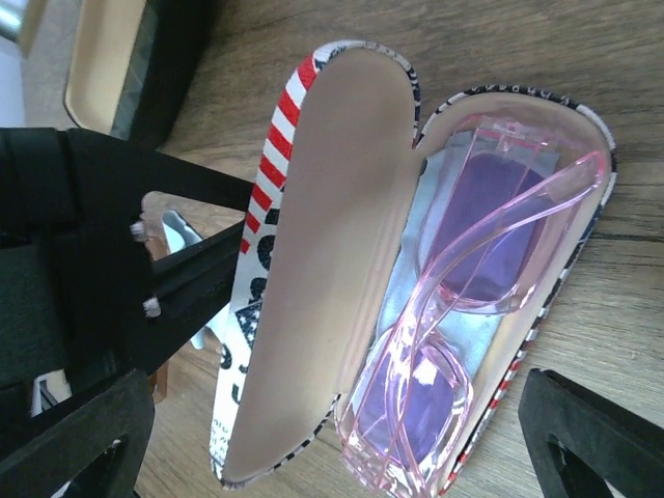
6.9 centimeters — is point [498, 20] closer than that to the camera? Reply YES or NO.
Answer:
NO.
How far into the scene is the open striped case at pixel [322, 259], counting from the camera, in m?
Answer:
That's 0.130 meters.
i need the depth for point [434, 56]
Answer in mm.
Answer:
156 millimeters, roughly.
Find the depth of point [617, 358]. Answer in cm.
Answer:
Estimated at 12.5 centimeters.
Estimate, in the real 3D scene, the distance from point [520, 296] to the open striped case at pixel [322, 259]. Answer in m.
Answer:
The distance is about 0.066 meters.
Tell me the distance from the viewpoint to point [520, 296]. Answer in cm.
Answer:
I'd say 13.3 centimeters.
